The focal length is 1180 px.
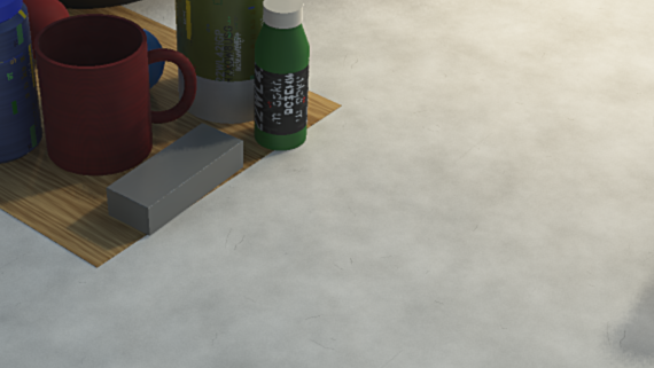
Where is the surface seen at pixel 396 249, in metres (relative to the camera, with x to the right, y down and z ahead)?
(0.050, 0.047, 0.847)

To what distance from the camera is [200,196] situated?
88.2 centimetres

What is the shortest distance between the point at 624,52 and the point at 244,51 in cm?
37.5

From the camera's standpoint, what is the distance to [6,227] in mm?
849

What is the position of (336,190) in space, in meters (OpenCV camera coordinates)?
(0.007, 0.005, 0.901)

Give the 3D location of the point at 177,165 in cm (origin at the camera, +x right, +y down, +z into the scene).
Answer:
(-11.1, -1.4, 87.4)

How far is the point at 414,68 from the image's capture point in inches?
41.49

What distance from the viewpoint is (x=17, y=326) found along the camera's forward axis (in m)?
0.767

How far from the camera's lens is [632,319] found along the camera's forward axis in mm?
797

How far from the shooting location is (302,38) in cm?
89.5

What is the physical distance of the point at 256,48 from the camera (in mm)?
901

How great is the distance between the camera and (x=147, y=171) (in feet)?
2.843

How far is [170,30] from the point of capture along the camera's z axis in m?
1.090
